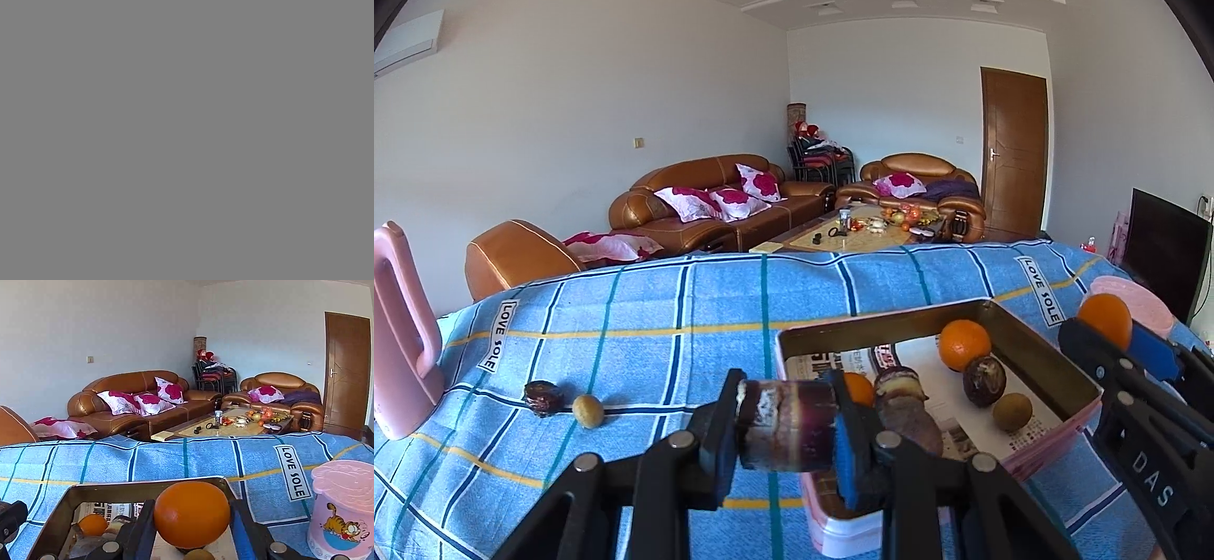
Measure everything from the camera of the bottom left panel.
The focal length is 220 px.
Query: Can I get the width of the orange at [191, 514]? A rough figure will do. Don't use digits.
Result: four centimetres
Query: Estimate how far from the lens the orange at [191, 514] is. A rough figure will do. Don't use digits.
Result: ten centimetres
